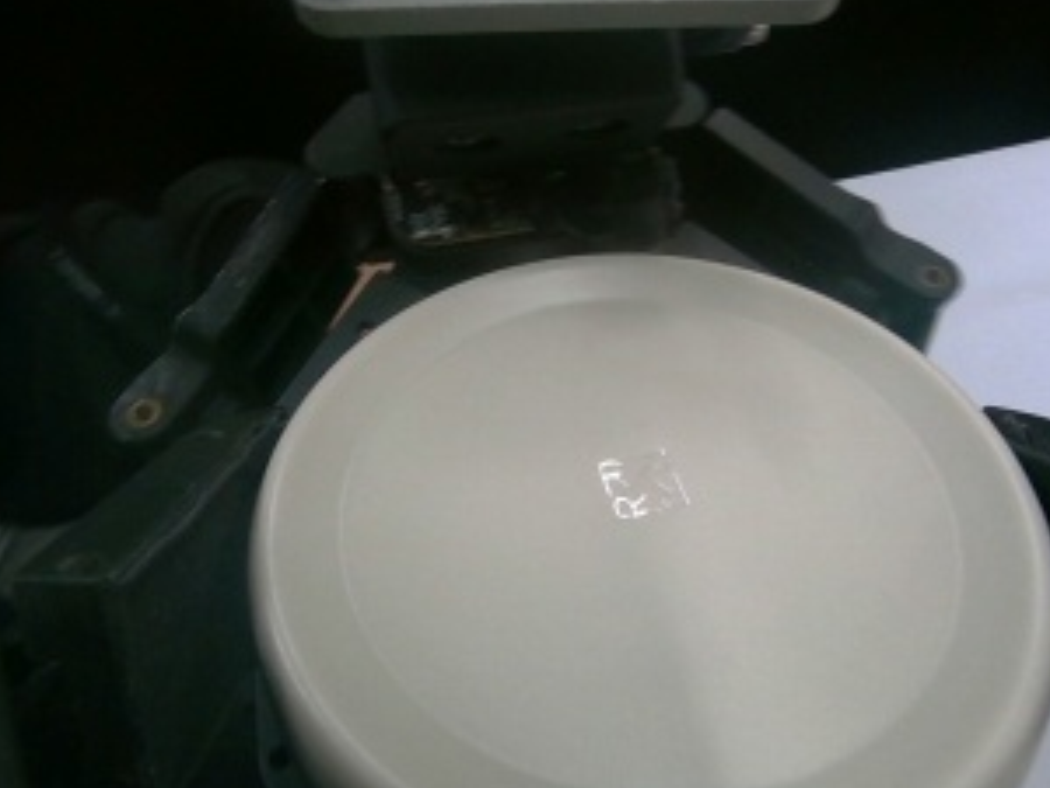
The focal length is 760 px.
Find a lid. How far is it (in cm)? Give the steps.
Position in the image: (656, 565)
Opposite edges: (257, 537), (1044, 537)
Size in the image = 1044 − 257 = 787 px
Real size ≈ 7.5 cm
Distance = focal length × real size / size in the image = 760 × 7.5 / 787 = 7.2 cm
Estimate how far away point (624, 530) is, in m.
0.074
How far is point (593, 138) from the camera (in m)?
0.113
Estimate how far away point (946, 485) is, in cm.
7.8
